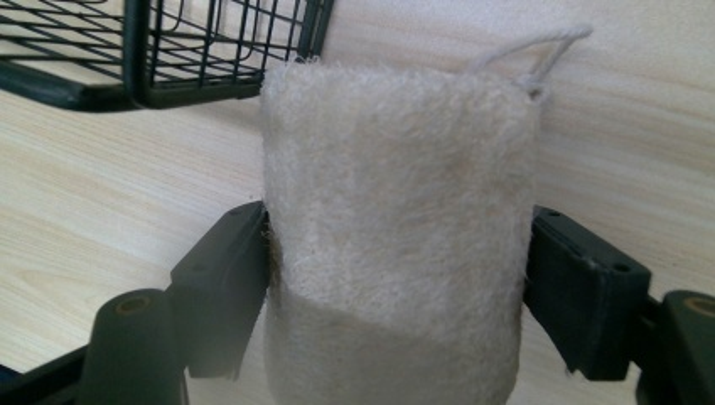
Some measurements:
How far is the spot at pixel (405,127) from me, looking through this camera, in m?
0.066 m.
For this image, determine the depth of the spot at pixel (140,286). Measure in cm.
16.5 cm.
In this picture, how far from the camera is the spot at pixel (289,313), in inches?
3.2 in.
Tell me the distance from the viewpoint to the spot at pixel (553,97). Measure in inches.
4.1 in.
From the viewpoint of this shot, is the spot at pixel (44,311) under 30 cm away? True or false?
True.
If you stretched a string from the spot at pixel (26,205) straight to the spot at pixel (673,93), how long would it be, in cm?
24.6 cm.
